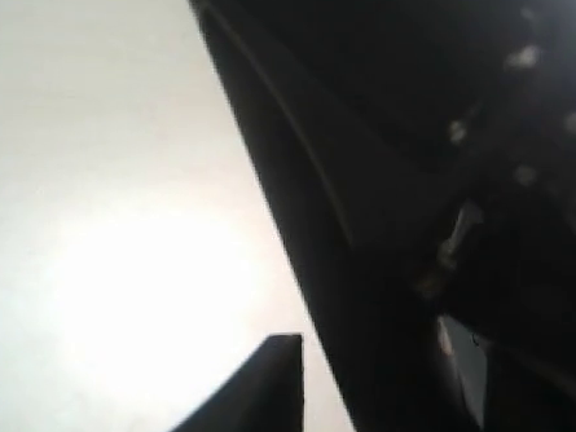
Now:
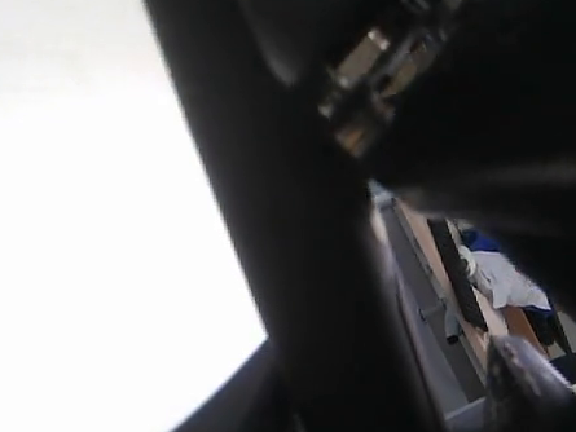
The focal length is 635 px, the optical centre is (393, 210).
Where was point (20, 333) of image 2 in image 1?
[116, 373]
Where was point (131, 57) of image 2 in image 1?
[203, 104]
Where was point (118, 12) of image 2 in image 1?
[190, 62]
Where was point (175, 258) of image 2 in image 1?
[248, 295]
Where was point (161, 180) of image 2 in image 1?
[233, 220]
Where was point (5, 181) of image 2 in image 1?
[100, 231]
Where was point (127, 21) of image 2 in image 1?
[198, 70]
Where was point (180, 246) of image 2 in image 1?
[252, 283]
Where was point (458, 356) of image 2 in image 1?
hidden
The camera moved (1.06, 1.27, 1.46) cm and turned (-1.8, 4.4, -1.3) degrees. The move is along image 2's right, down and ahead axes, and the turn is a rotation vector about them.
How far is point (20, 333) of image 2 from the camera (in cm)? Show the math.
Match in image 1: (116, 373)
Lens distortion: small
With the camera's turn undone = (116, 373) rotated by (1.8, -4.4, 1.3) degrees = (55, 351)
Disparity in x = 55 − 20 = 35 px
Pixels from centre = 55 − 393 = -338 px
Depth = (focal length × move right − pixels from centre × move ahead) ÷ disparity = (635 × 1.06 − (-338) × 1.46) ÷ 35 = (673.1 − (-493.48)) ÷ 35 = 1166.58 ÷ 35 = 33.3 cm
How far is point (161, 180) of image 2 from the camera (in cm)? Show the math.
Match in image 1: (233, 220)
Lens distortion: small
With the camera's turn undone = (233, 220) rotated by (1.8, -4.4, 1.3) degrees = (180, 196)
Disparity in x = 180 − 161 = 19 px
Pixels from centre = 180 − 393 = -213 px
Depth = (focal length × move right − pixels from centre × move ahead) ÷ disparity = (635 × 1.06 − (-213) × 1.46) ÷ 19 = (673.1 − (-310.98)) ÷ 19 = 984.08 ÷ 19 = 51.8 cm
